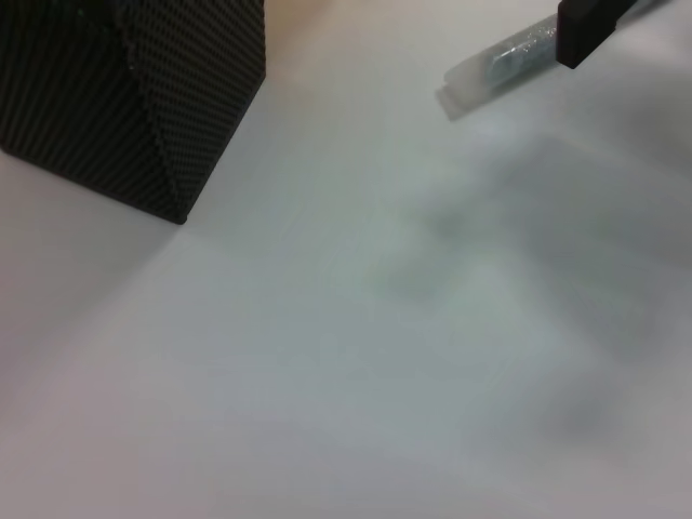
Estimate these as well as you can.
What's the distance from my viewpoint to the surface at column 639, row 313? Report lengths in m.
~0.231m

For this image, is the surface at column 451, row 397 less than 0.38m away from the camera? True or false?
True

